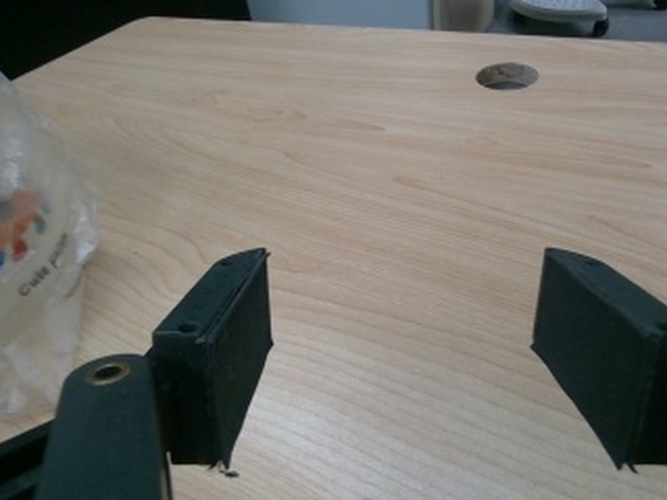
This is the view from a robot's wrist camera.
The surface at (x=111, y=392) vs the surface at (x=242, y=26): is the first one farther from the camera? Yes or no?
No.
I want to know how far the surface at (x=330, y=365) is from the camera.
From where the picture was taken, the surface at (x=330, y=365) is about 8.0 inches away.
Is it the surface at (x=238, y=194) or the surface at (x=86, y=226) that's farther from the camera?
Of the two, the surface at (x=238, y=194) and the surface at (x=86, y=226), the farther is the surface at (x=238, y=194).
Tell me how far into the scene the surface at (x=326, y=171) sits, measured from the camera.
In camera coordinates, the surface at (x=326, y=171) has a depth of 12.2 inches.
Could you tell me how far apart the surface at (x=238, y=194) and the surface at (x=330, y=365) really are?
The segment joining the surface at (x=238, y=194) and the surface at (x=330, y=365) has a length of 6.0 inches.
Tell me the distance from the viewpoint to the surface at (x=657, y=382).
As far as I can tell, the surface at (x=657, y=382) is 2.6 inches from the camera.
